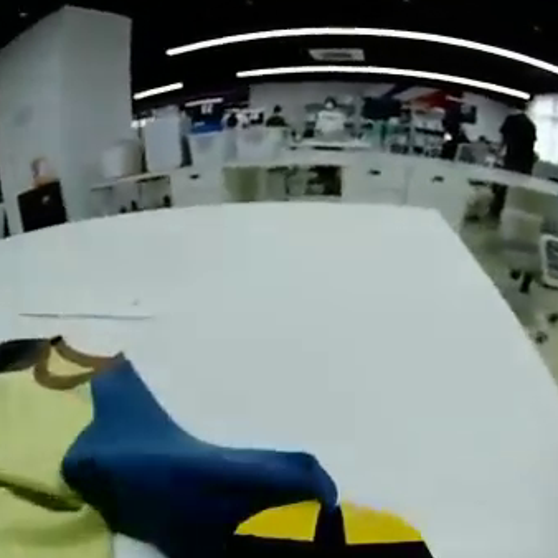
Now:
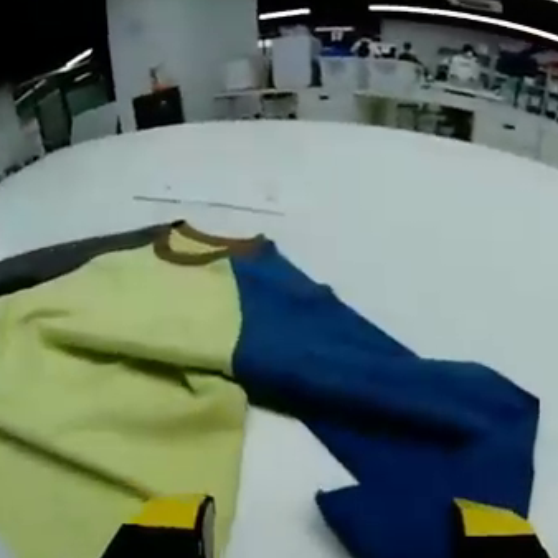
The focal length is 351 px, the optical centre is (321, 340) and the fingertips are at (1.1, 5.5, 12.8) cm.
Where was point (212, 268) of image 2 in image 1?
[78, 392]
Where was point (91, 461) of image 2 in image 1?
out of view
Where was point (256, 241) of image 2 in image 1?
[116, 361]
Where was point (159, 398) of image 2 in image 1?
[40, 516]
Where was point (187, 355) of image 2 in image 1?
[53, 485]
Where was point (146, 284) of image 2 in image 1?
[26, 411]
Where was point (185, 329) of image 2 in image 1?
[53, 456]
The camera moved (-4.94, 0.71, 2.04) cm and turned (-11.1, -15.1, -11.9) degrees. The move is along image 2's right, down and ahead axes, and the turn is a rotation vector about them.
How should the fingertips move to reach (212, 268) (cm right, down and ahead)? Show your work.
Match in image 1: (78, 392)
Lens distortion: too large to triangulate
Depth ~ 30.3 cm
Right of the camera ~ -9.9 cm
Down from the camera ~ -6.6 cm
Offset = (right, down, depth) - fingertips = (-9.9, -6.6, 30.3) - (1.1, 5.5, 12.8) = (-11.0, -12.1, 17.5) cm
If I closed now, would that point be between the fingertips? no
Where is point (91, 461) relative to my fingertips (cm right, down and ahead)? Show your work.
Match in image 1: out of view, so can't triangulate
Depth ~ 16.8 cm
Right of the camera ~ -13.8 cm
Down from the camera ~ 7.2 cm
Offset = (right, down, depth) - fingertips = (-13.8, 7.2, 16.8) - (1.1, 5.5, 12.8) = (-14.9, 1.7, 4.0) cm
If I closed now, would that point be between the fingertips? no
